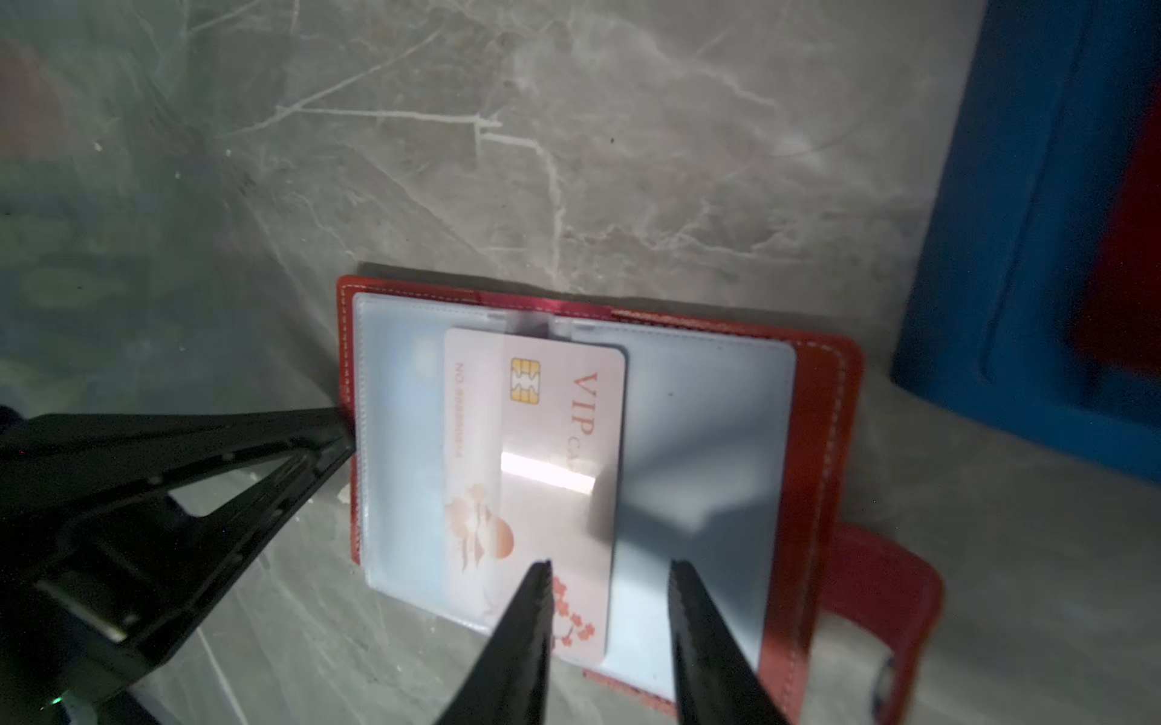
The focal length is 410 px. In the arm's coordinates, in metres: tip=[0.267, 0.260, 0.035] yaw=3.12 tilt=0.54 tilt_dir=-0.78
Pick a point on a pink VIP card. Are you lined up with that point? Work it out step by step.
Pink VIP card: pixel (534, 396)
Going straight down, the gripper lands at: (629, 539)
Gap right in the image: about -0.028 m
Gap up in the image: about 0.035 m
Image right, in the arm's axes = (cos(yaw), sin(yaw)) = (cos(3.12), sin(3.12)) = (-1.000, 0.022)
Image up, in the arm's axes = (-sin(yaw), cos(yaw)) = (-0.022, -1.000)
Move = gap right * image right + gap up * image up = -0.028 * (-1.000, 0.022) + 0.035 * (-0.022, -1.000) = (0.027, -0.036) m
Goal = tip + move = (0.267, 0.260) + (0.027, -0.036) = (0.294, 0.224) m
Length of the move = sqrt(0.027^2 + (-0.036)^2) = 0.045 m
Lined up (within 0.02 m)? 0.045 >= 0.02, so no
